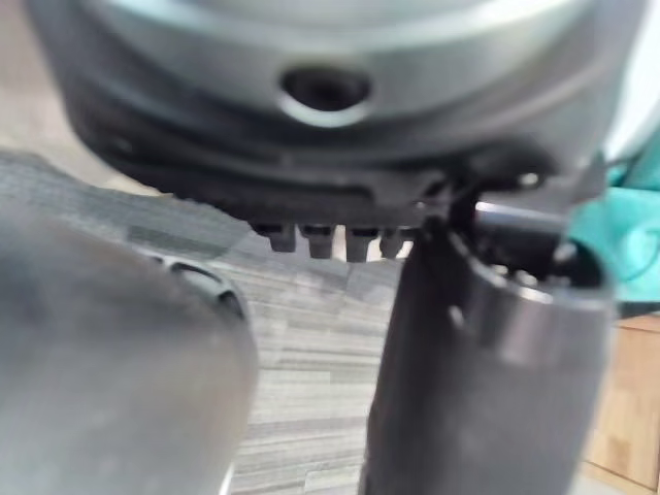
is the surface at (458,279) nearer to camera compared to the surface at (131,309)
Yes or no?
yes
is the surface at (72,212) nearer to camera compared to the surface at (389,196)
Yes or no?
no
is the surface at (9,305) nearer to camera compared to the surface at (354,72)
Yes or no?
no
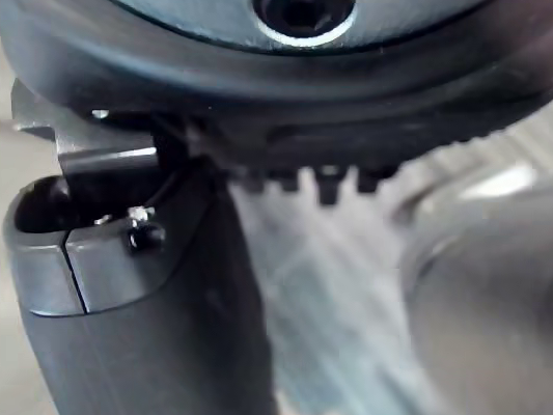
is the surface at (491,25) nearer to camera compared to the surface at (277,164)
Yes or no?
yes
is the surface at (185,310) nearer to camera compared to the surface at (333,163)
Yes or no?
yes
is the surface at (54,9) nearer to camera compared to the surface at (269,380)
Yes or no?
yes
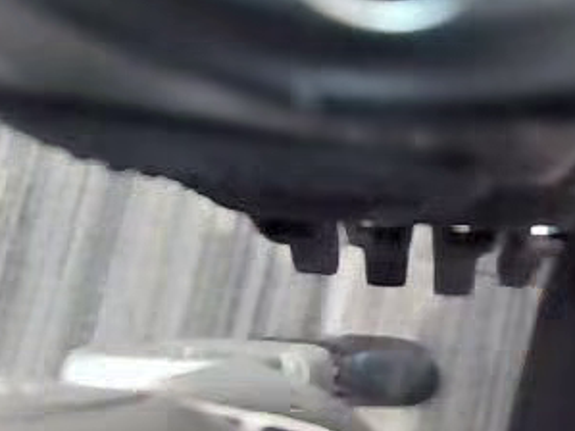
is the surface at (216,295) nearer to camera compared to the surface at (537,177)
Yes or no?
no
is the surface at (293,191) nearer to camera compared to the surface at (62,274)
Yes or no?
yes
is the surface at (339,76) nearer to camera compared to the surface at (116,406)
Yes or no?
yes
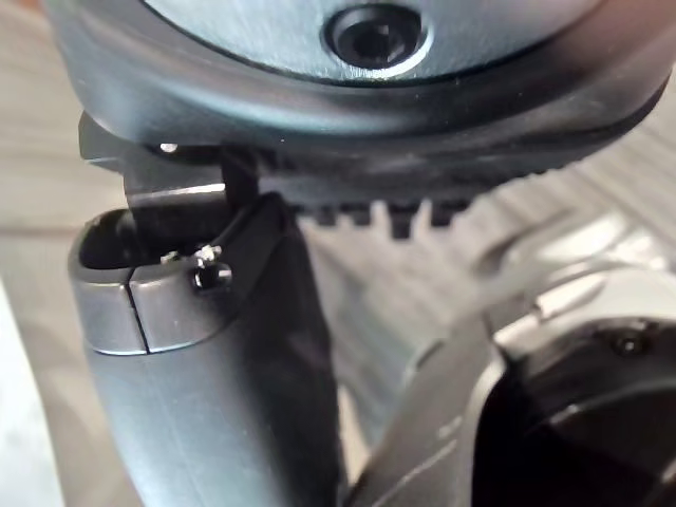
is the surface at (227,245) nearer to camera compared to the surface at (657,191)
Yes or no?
yes
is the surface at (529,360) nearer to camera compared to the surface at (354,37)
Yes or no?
no
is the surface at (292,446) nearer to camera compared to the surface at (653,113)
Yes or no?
yes
